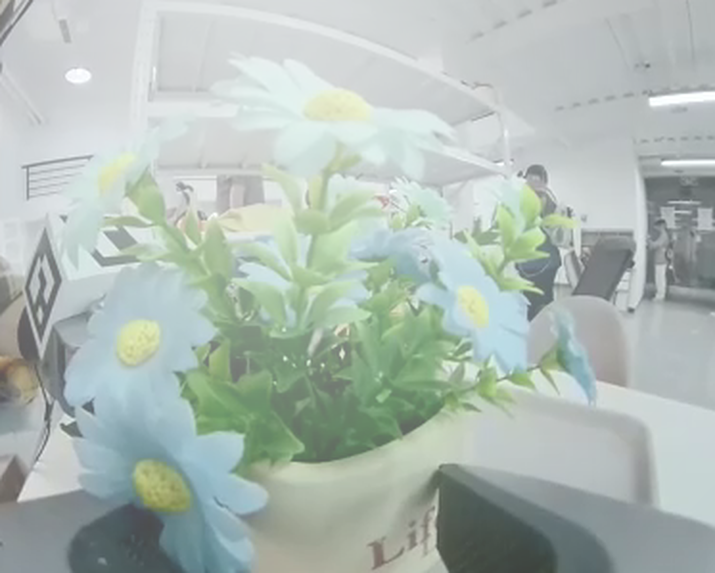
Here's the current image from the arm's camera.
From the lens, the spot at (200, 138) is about 1.0 m away.
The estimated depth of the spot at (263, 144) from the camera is 1.2 m.
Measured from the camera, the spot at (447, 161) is 1.6 m away.
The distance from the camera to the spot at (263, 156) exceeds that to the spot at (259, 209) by 0.2 m.
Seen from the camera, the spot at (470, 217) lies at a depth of 2.2 m.
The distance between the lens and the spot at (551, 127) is 3.8 m.
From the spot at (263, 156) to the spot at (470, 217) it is 1.5 m.
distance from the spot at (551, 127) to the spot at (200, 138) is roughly 4.9 m
